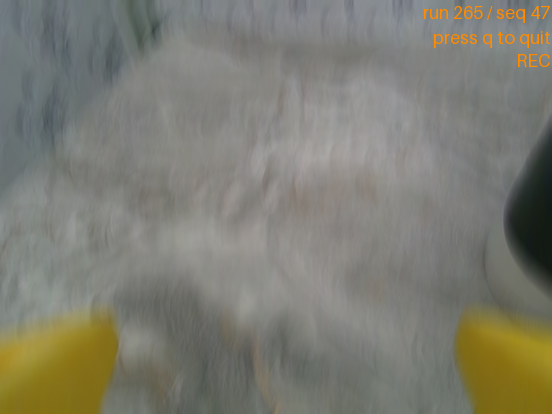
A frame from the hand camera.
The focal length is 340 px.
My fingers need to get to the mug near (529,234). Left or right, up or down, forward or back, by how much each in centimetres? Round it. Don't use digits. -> Ten centimetres to the right, zero centimetres up, five centimetres forward
